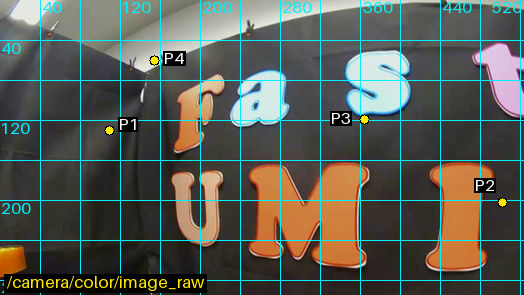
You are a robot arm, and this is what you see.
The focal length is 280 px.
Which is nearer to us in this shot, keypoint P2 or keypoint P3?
The nearer one is keypoint P2.
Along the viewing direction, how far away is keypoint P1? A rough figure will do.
108 cm from the camera.
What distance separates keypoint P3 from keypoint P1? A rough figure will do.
My estimate is 103 cm.
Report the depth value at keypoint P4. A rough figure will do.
That's 151 cm.
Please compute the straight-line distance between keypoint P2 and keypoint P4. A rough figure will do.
Around 178 cm.
